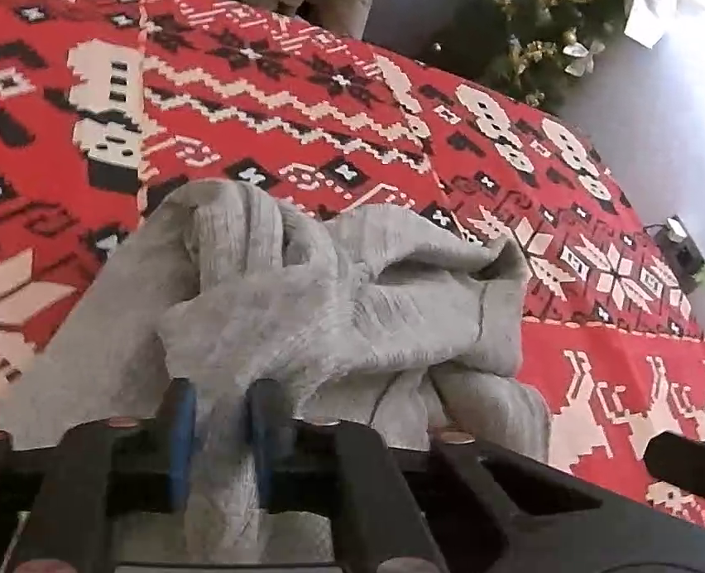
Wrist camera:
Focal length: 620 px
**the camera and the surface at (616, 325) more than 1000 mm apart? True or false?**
False.

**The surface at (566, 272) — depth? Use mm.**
470 mm.

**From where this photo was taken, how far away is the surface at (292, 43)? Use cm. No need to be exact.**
49 cm.

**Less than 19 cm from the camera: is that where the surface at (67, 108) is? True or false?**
False.

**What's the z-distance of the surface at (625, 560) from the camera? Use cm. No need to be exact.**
6 cm.

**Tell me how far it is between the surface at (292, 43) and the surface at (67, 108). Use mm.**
240 mm.

